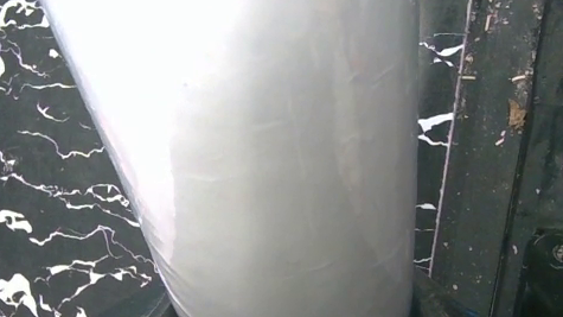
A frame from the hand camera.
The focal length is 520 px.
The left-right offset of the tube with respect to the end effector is 0.007 m left.
